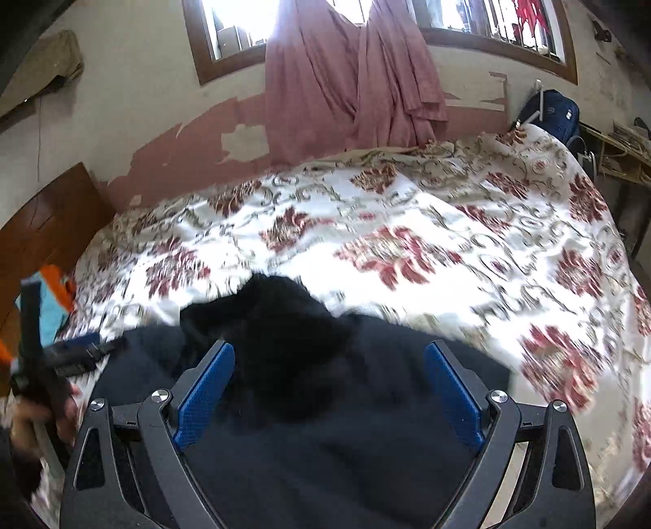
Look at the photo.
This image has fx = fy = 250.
What is the distance between the camera and the surface at 265,156?

0.944m

distance the surface at 246,261 and the surface at 509,202

0.687m

How far is the surface at 509,202 from me, looking through this camera?

0.539m

